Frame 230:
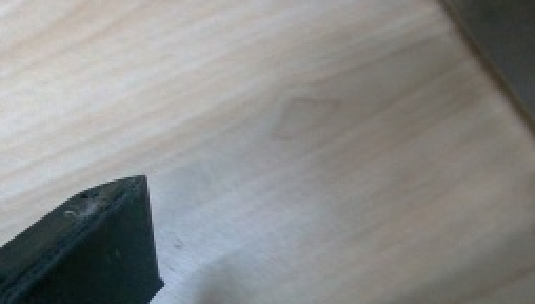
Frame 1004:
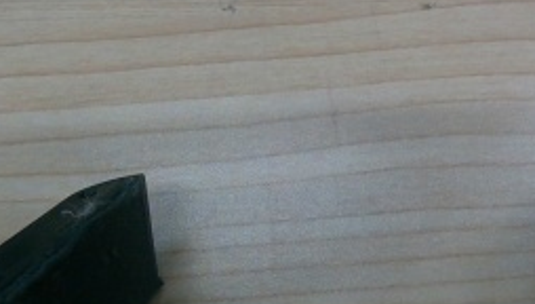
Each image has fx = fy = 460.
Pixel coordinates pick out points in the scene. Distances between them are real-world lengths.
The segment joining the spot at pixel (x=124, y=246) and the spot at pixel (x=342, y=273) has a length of 0.043 m.
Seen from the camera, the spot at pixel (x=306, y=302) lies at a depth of 0.092 m.
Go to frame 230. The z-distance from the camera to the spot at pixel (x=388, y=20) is 0.143 m.
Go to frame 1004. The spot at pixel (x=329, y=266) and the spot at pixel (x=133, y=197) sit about 0.042 m from each other.
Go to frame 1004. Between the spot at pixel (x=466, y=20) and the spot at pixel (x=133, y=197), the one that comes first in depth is the spot at pixel (x=133, y=197).
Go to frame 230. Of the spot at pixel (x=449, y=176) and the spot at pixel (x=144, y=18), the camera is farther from the spot at pixel (x=144, y=18).
